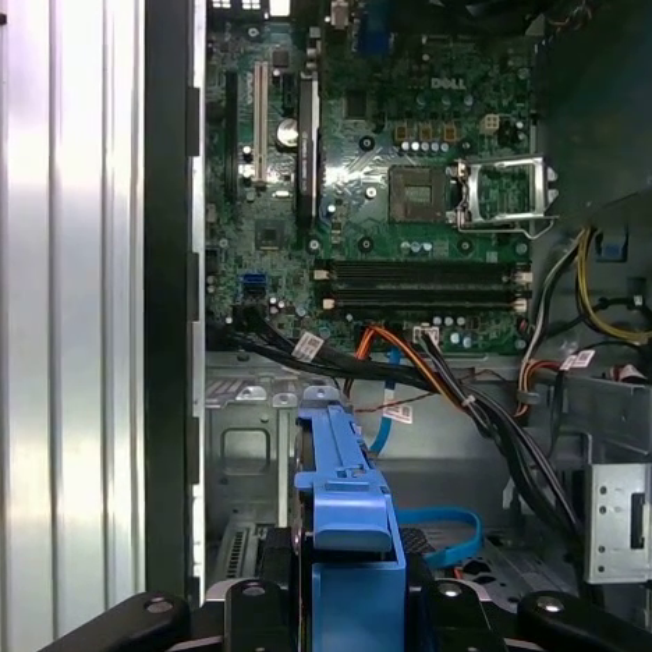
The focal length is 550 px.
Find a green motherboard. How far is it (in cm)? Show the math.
Location: (372, 254)
Endpoints: (361, 330), (373, 56)
Size in pixels = sqrt((373 - 361)^2 + (330 - 56)^2) = 274 px
Physical size: about 20.5 cm
Distance = focal length * physical size / size in pixels = 550 * 20.5 / 274 = 41.1 cm
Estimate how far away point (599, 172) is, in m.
0.339
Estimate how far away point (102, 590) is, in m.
0.424
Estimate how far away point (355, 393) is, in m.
0.376
